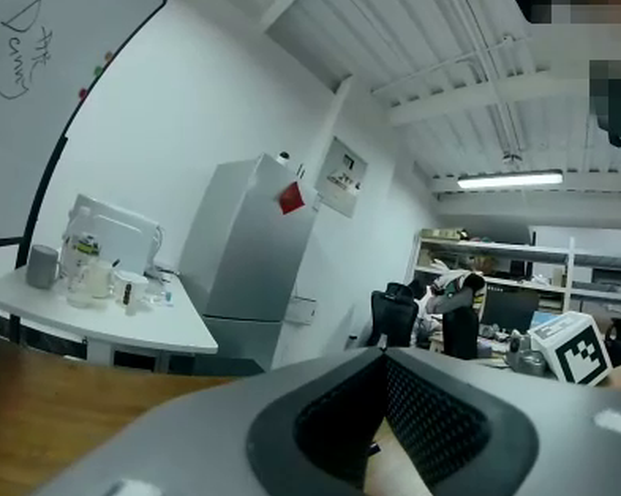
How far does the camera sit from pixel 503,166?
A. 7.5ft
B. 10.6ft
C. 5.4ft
A
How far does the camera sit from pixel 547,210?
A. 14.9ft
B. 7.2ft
B
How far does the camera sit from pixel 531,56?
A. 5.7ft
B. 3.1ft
B
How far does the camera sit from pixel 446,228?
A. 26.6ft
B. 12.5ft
B
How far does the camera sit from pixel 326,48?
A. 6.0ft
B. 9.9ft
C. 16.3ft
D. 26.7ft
A
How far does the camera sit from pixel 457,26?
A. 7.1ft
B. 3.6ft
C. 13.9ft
B
